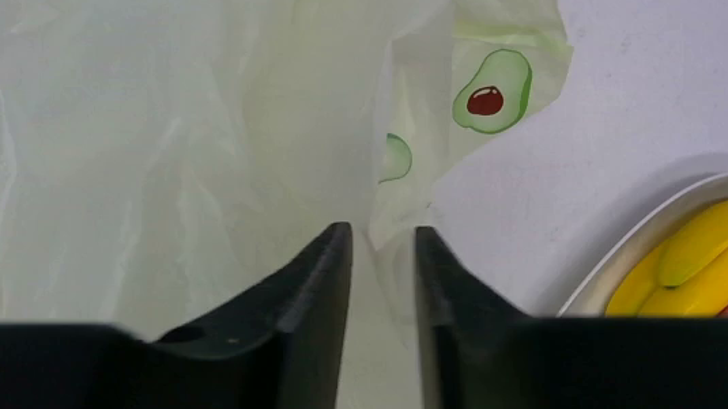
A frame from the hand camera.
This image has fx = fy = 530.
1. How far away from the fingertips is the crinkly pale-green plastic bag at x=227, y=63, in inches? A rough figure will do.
9 in
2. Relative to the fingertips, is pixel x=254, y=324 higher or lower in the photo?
Lower
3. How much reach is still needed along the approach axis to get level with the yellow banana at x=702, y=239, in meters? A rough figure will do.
0.10 m
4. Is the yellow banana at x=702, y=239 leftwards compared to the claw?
No
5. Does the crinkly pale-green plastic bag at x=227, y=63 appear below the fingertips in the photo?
No
